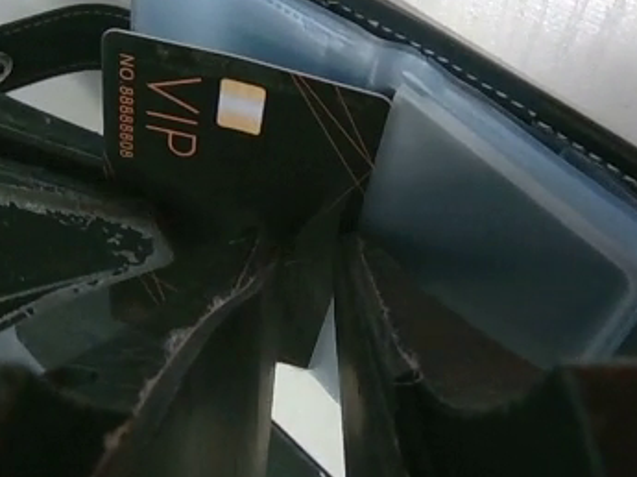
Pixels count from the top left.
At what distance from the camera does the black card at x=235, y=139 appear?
0.142 m
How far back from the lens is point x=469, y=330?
0.092 m
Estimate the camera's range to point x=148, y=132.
0.145 m
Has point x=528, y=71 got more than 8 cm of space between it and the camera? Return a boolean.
True
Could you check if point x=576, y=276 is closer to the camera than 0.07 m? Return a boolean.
False
